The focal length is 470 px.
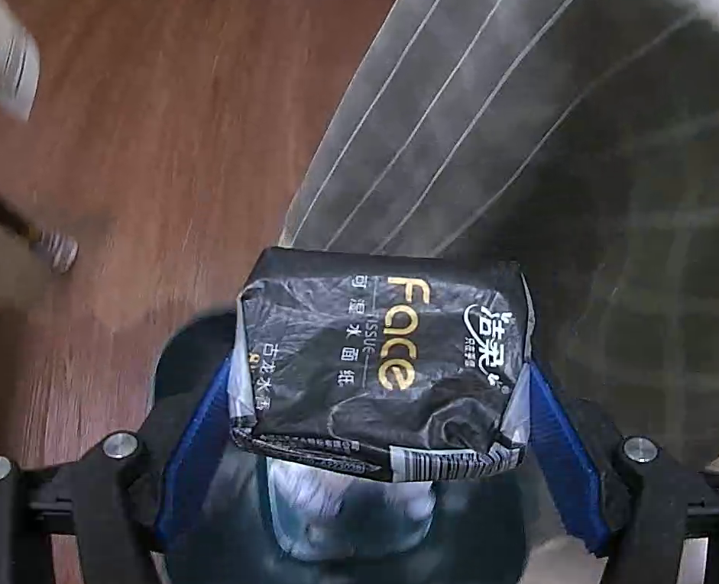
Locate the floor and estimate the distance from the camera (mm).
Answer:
[169, 93], 795 mm

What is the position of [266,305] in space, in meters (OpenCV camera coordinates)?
(-0.023, 0.004, 0.114)

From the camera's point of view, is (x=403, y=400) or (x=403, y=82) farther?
(x=403, y=82)

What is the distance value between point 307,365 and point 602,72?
153 mm

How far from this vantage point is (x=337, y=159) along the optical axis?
0.327 meters

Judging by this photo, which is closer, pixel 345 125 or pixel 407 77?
pixel 407 77

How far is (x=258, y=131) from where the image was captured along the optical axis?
29.59 inches

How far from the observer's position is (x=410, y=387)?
10.4cm

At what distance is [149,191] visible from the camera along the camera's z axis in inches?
27.34

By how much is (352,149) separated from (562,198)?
147 mm

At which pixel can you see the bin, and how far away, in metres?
(344,574), 0.459 metres

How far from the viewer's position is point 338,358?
0.107m

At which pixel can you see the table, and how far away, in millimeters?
[688, 185], 132 millimeters

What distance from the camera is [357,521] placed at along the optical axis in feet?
1.613

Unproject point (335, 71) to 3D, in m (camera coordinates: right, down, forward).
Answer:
(-0.050, -0.418, 0.824)

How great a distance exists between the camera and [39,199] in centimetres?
68.4

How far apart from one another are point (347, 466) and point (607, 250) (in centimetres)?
17.4

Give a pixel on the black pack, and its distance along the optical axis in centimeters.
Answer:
(383, 360), 10.7 centimeters

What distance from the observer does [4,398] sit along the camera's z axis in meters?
0.536

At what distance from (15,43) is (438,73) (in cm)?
41.6

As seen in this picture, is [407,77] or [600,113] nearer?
[600,113]
